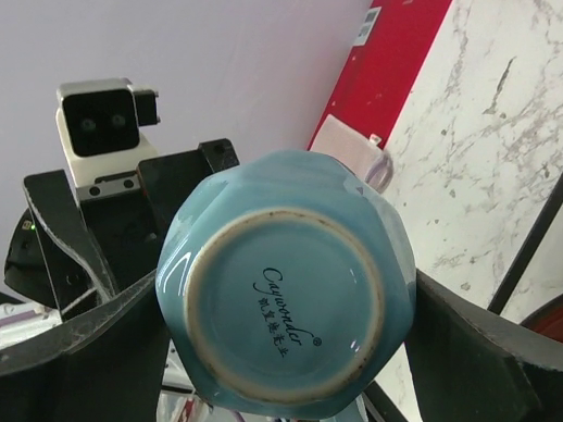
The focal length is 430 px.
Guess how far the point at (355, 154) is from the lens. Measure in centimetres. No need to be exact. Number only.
63
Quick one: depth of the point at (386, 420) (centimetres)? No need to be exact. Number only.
42
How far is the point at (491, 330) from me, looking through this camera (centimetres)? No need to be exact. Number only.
9
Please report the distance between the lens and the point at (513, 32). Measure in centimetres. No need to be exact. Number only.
44
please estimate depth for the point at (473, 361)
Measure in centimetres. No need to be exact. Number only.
8
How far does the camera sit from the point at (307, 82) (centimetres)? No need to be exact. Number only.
78
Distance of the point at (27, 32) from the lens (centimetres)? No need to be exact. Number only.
64
